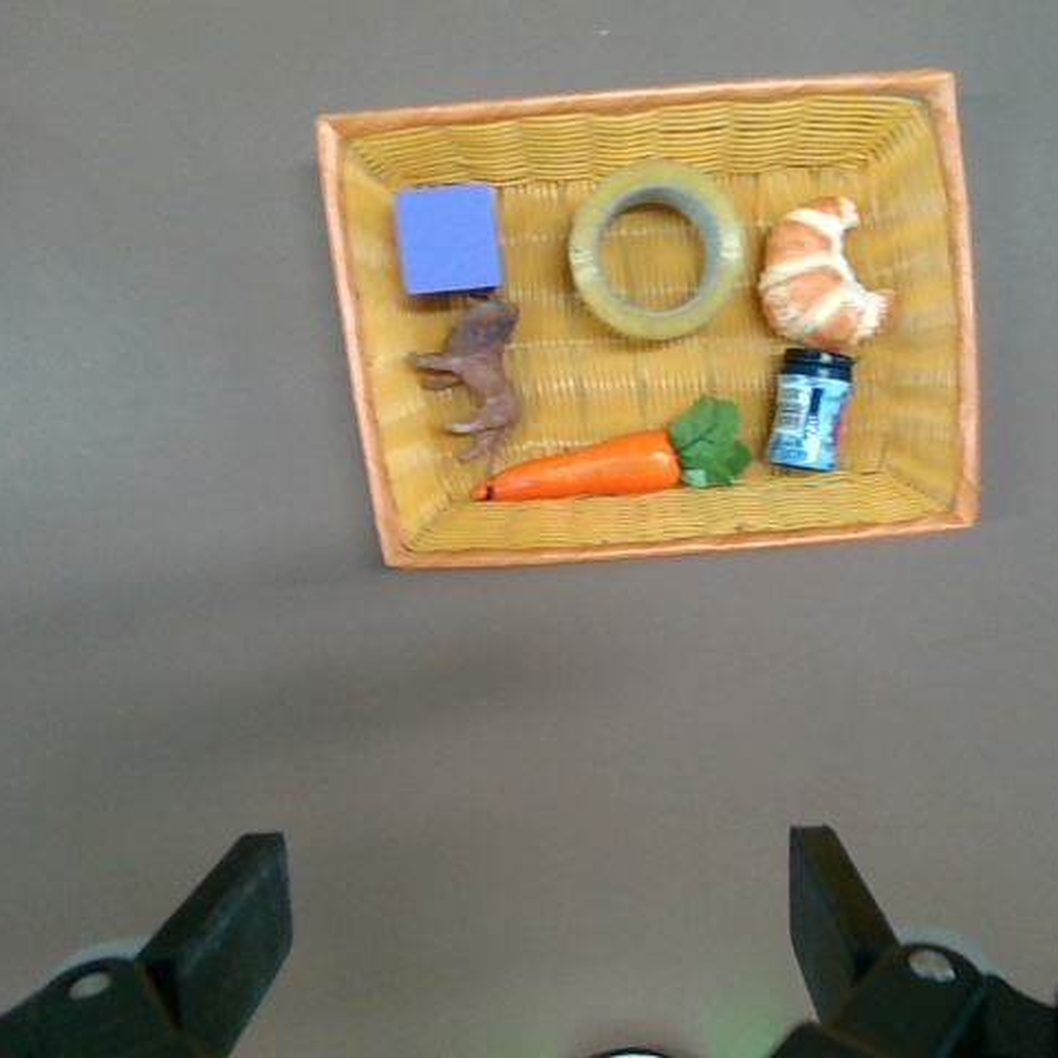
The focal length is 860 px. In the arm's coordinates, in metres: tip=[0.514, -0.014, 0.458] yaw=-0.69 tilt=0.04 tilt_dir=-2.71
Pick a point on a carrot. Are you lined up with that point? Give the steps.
Carrot: at (697, 452)
Where the gripper would land: (585, 529)
Gap right in the image ≈ 0.076 m
Gap up in the image ≈ 0.048 m
Image right, in the arm's axes = (cos(yaw), sin(yaw)) = (cos(-0.69), sin(-0.69)) = (0.771, -0.637)
Image up, in the arm's axes = (-sin(yaw), cos(yaw)) = (0.637, 0.771)
Move = gap right × image right + gap up × image up = 0.076 × (0.771, -0.637) + 0.048 × (0.637, 0.771) = (0.089, -0.011) m
Goal = tip + move = (0.514, -0.014) + (0.089, -0.011) = (0.603, -0.025) m
Distance to move = √(0.089² + (-0.011)²) = 0.090 m
Lined up (within 0.02 m)? 0.090 ≥ 0.02, so no
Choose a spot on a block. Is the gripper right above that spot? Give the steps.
Block: at (448, 236)
Where the gripper would land: (585, 529)
Gap right in the image ≈ -0.080 m
Gap up in the image ≈ 0.184 m
Image right, in the arm's axes = (cos(yaw), sin(yaw)) = (cos(-0.69), sin(-0.69)) = (0.771, -0.637)
Image up, in the arm's axes = (-sin(yaw), cos(yaw)) = (0.637, 0.771)
Move = gap right × image right + gap up × image up = -0.080 × (0.771, -0.637) + 0.184 × (0.637, 0.771) = (0.056, 0.193) m
Goal = tip + move = (0.514, -0.014) + (0.056, 0.193) = (0.570, 0.179) m
Distance to move = √(0.056² + 0.193²) = 0.201 m
Lined up (within 0.02 m)? 0.201 ≥ 0.02, so no
